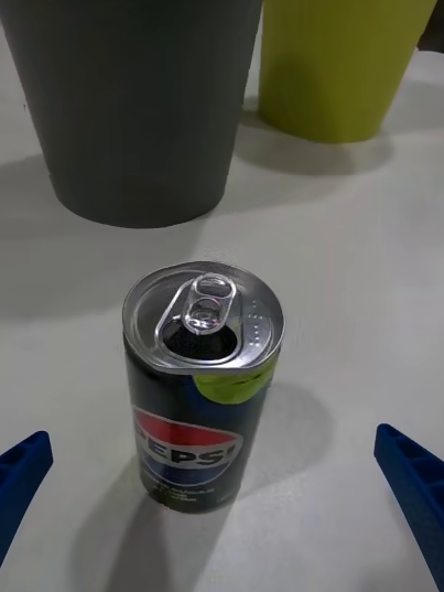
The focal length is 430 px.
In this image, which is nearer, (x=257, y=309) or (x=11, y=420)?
(x=257, y=309)

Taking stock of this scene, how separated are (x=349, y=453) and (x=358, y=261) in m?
0.17

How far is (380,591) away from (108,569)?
0.11 meters

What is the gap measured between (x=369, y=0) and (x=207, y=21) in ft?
0.76

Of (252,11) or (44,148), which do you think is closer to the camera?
(252,11)

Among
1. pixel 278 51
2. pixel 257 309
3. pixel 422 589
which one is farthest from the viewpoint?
pixel 278 51

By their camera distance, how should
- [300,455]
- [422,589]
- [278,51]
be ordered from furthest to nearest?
1. [278,51]
2. [300,455]
3. [422,589]

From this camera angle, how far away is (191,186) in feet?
1.13

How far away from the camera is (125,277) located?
306mm

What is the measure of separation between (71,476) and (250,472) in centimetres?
8.6

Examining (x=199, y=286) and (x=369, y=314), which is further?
(x=369, y=314)

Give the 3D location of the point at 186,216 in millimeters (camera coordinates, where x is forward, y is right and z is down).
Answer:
(360, -29, -65)

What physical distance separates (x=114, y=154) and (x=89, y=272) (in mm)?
85

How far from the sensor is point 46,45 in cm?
26.2

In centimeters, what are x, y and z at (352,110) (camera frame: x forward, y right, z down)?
(48.5, 14.3, -20.3)

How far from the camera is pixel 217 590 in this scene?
170mm

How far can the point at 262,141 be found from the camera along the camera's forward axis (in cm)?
49.6

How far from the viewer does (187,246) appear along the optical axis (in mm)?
339

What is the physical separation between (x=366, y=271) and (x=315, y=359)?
0.10 m

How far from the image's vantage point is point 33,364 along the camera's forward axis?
0.24 metres

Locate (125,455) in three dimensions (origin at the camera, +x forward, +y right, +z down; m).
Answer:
(0.209, -0.048, 0.079)

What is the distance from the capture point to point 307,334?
0.28m

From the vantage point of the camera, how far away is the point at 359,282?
0.32 m
